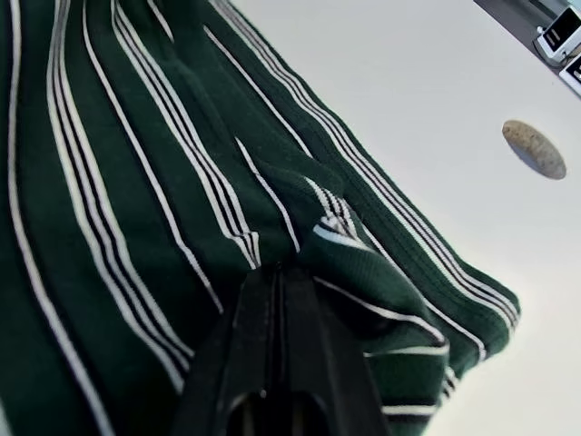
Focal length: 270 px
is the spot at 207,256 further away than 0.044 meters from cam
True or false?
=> True.
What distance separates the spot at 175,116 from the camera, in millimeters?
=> 131 millimeters.
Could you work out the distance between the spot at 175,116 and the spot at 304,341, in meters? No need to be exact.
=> 0.12 meters.
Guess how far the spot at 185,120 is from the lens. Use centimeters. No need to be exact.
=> 13 centimeters.
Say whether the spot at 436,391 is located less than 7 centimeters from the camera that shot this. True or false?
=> False.
